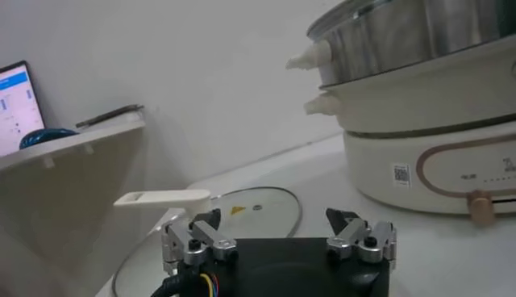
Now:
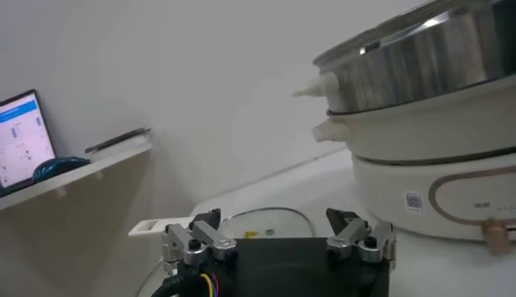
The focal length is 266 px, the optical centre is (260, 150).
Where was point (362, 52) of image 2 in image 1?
[355, 16]
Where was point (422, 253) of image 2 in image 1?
[408, 228]
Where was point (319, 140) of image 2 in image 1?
[310, 112]
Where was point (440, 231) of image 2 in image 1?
[427, 205]
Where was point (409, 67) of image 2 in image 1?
[403, 30]
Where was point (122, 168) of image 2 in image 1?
[114, 145]
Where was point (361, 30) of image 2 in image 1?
hidden
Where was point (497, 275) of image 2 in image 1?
[480, 247]
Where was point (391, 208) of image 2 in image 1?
[379, 183]
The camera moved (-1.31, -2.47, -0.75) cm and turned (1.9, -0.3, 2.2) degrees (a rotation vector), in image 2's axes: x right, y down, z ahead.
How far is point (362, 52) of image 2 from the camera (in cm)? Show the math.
Match in image 1: (355, 16)
Lens distortion: small
With the camera's turn undone = (355, 16) rotated by (-1.9, 0.3, -2.2) degrees = (350, 23)
Shift in y = 23 - 52 = -29 px
Pixels from centre = 23 - 150 = -127 px
Depth = (focal length * move down - pixels from centre * move ahead) / shift = (266 * (-2.47) - (-127) * (-0.75)) / (-29) = (-657.02 - 95.25) / (-29) = -752.27 / (-29) = 25.9 cm
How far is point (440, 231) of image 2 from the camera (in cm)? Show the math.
Match in image 1: (427, 205)
Lens distortion: small
With the camera's turn undone = (427, 205) rotated by (-1.9, 0.3, -2.2) degrees = (432, 208)
Shift in y = 208 - 231 = -23 px
Pixels from centre = 208 - 150 = 58 px
Depth = (focal length * move down - pixels from centre * move ahead) / shift = (266 * (-2.47) - 58 * (-0.75)) / (-23) = (-657.02 - (-43.5)) / (-23) = -613.52 / (-23) = 26.7 cm
